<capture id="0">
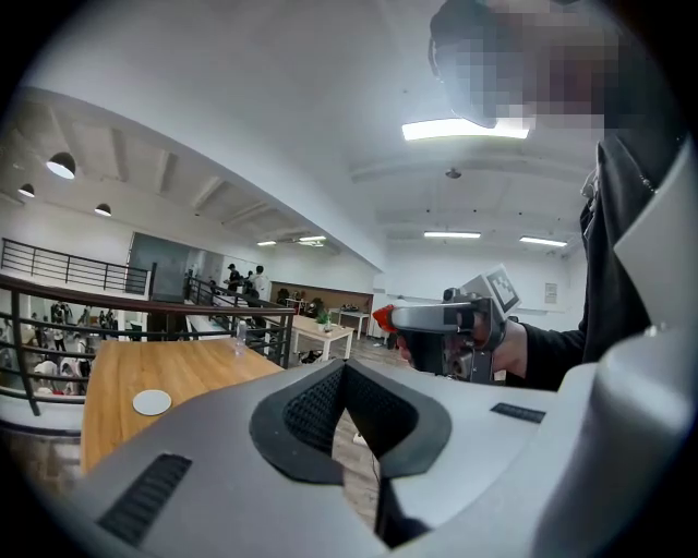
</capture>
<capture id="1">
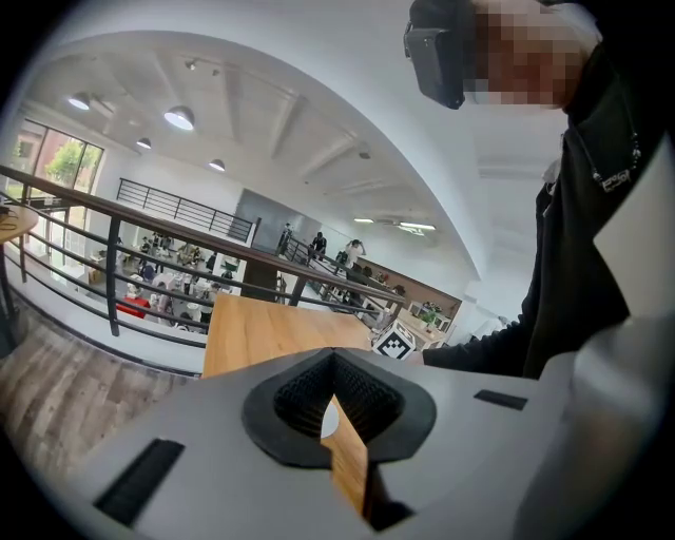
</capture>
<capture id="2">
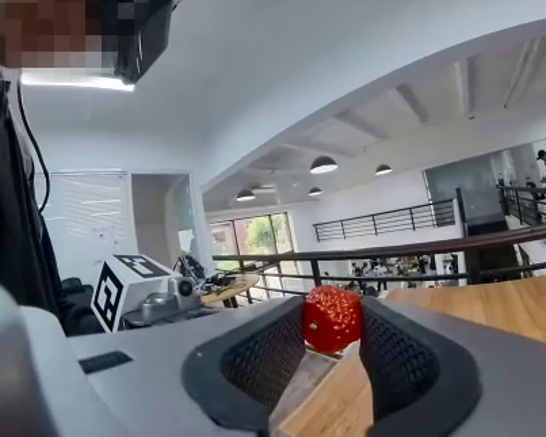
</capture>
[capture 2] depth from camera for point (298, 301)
11.1 centimetres
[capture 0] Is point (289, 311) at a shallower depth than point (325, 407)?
no
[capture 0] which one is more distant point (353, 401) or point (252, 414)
point (353, 401)
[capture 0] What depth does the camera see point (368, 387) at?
8.0 centimetres
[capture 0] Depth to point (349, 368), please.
9.5 centimetres
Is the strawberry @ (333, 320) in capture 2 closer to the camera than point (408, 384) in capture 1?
no
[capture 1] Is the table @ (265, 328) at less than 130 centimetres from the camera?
yes
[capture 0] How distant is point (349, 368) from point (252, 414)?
6.0 centimetres
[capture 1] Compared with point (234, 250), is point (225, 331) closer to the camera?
yes
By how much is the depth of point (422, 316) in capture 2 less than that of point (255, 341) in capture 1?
45.4 centimetres
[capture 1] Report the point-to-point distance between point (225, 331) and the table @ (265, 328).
16.7 centimetres
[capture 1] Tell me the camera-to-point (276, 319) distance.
72.2 centimetres
